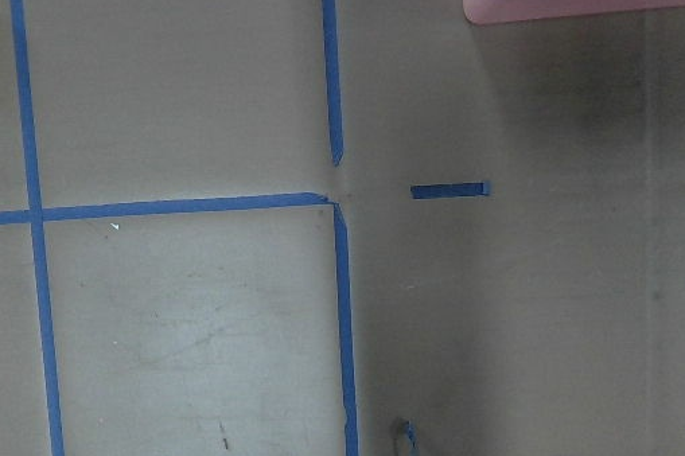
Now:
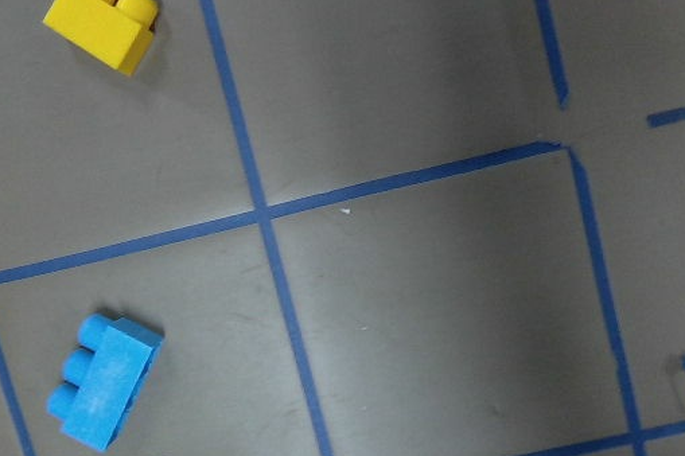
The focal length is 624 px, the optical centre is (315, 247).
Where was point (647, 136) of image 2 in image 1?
[409, 205]
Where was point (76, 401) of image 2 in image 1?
out of view
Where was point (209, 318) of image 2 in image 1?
out of view
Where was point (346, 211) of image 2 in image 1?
[115, 227]
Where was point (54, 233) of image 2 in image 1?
out of view
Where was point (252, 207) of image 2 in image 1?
[26, 207]
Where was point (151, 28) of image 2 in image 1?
out of view
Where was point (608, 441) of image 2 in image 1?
out of view
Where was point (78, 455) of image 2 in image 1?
out of view
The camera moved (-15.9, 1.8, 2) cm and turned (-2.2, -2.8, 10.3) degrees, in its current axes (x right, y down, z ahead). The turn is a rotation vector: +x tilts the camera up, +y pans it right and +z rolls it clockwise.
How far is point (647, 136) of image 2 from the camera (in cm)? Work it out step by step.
Same point in image 1: (409, 205)
Lens distortion: small
Without the rotation = (409, 205) rotated by (2.2, 2.8, -10.3) degrees = (429, 161)
Disparity in x = 429 − 647 = -218 px
Pixels from centre = 429 − 315 = 114 px
Depth = (focal length × move right − pixels from centre × move ahead) ÷ disparity = (624 × (-15.9) − 114 × 2) ÷ (-218) = (-9921.6 − 228) ÷ (-218) = -10149.6 ÷ (-218) = 46.6 cm
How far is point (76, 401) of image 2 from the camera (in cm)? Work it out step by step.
Same point in image 1: out of view, so can't triangulate
Depth by eye ≈ 47.4 cm
